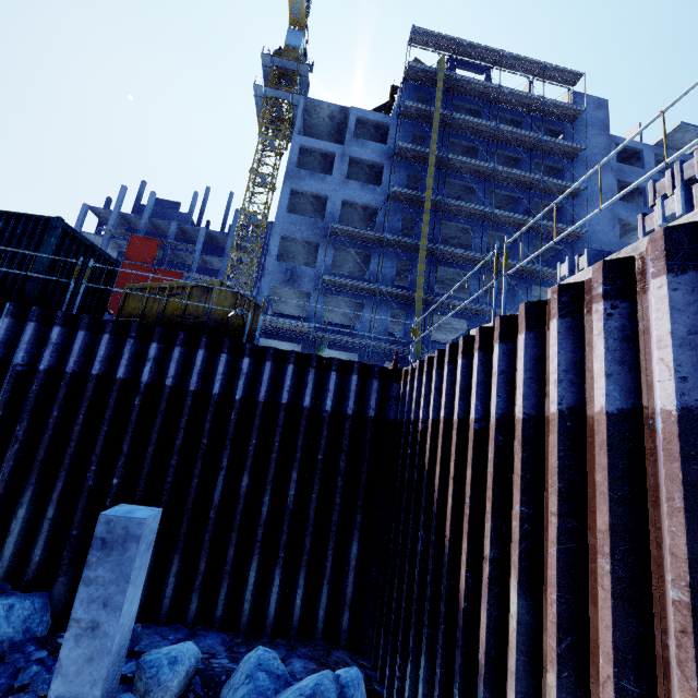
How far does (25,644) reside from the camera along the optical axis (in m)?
5.71

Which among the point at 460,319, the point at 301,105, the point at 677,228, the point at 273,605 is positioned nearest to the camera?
the point at 677,228

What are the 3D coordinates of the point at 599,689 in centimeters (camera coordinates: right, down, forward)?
(174, 237, 242)

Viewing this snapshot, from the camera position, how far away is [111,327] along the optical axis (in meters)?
7.61

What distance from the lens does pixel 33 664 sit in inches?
210

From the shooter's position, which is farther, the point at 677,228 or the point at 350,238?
the point at 350,238

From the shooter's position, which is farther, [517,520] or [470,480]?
[470,480]

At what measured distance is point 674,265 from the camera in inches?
90.2

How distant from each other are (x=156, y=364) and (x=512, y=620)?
7550 millimetres

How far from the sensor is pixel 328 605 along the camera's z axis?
713cm

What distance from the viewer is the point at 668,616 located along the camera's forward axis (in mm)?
2072

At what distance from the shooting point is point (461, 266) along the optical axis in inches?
1075

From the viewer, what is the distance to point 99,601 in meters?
4.55

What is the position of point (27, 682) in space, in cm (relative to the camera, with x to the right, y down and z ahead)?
(-467, 485, 508)

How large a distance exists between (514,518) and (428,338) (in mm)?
22764

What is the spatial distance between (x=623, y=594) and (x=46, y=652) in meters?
8.05

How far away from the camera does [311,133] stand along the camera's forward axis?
3200 centimetres

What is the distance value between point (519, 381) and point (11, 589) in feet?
31.2

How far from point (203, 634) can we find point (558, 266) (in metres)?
10.7

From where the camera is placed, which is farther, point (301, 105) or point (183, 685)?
point (301, 105)

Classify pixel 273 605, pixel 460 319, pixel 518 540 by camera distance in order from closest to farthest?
pixel 518 540, pixel 273 605, pixel 460 319

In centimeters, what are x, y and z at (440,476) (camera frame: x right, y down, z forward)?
(138, 192, 527)

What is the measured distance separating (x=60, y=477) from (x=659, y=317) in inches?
370
